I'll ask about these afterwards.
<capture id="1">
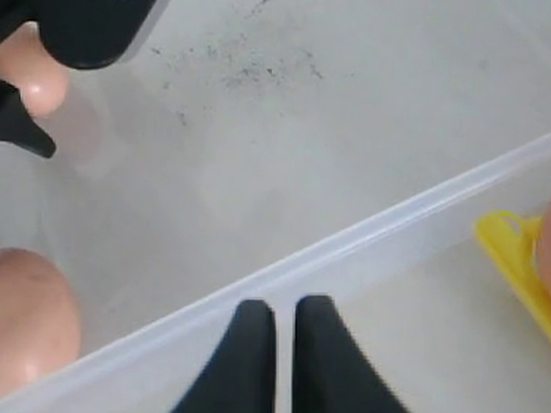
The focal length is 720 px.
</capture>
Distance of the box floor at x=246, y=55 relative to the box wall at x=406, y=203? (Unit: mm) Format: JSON {"value_mm": 119}
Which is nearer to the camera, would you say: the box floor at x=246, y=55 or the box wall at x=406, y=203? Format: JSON {"value": "box wall"}
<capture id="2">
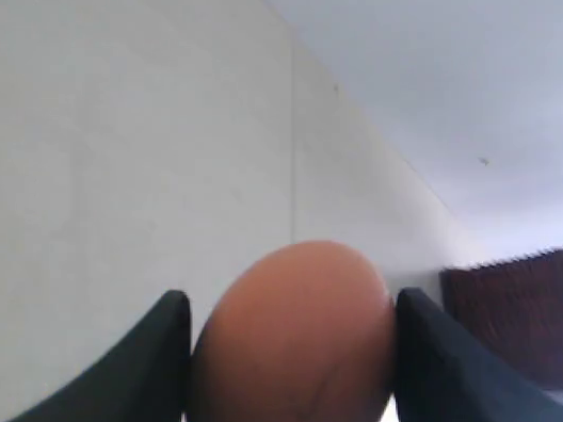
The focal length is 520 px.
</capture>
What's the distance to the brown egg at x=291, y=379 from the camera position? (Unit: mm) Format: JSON {"value_mm": 93}
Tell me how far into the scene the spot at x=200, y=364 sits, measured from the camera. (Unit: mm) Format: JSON {"value_mm": 103}
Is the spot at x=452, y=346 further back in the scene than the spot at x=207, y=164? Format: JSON {"value": false}
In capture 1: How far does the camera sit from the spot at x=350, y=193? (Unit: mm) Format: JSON {"value_mm": 304}
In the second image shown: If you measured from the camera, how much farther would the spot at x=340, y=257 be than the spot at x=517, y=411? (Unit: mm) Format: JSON {"value_mm": 35}
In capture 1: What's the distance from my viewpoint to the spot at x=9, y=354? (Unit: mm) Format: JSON {"value_mm": 256}
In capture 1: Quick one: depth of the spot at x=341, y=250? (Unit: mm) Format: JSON {"value_mm": 288}
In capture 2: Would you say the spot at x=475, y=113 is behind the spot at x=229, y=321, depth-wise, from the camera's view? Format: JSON {"value": true}
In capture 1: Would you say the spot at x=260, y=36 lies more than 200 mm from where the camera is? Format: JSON {"value": true}
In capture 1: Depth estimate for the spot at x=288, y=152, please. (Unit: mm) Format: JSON {"value_mm": 319}
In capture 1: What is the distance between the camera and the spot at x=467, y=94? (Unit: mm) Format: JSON {"value_mm": 320}
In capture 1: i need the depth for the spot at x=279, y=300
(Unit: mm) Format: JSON {"value_mm": 282}
